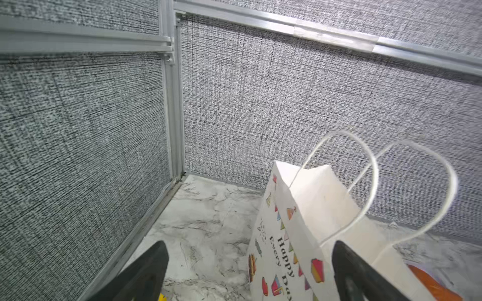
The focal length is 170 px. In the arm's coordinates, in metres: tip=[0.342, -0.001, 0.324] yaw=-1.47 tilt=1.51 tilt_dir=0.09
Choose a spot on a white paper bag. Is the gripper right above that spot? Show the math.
White paper bag: pixel (297, 226)
Spot straight below the gripper: below the image
Error right in the image ~ 0.076 m
Error up in the image ~ 0.083 m
Image right, in the arm's axes = (cos(yaw), sin(yaw)) = (cos(-1.47), sin(-1.47)) = (0.101, -0.995)
Image up, in the arm's axes = (-sin(yaw), cos(yaw)) = (0.995, 0.101)
Move = error right * image right + error up * image up = 0.076 * (0.101, -0.995) + 0.083 * (0.995, 0.101) = (0.090, -0.067) m
Target = tip + move = (0.342, -0.001) + (0.090, -0.067) = (0.432, -0.068) m
Distance to move = sqrt(0.090**2 + (-0.067)**2) = 0.112 m
Lined up (within 0.02 m)? 0.112 >= 0.02, so no
